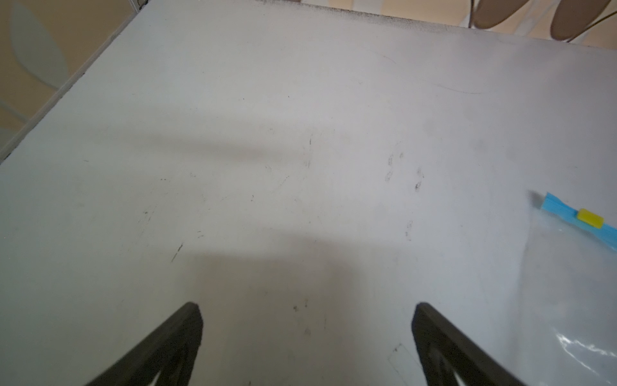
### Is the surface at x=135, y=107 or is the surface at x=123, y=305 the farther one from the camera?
The surface at x=135, y=107

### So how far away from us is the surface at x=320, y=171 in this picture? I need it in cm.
17.8 centimetres

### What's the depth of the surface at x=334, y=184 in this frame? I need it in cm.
17.3 centimetres

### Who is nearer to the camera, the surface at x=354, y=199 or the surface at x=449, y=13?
The surface at x=354, y=199

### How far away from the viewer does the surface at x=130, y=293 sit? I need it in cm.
12.7 centimetres

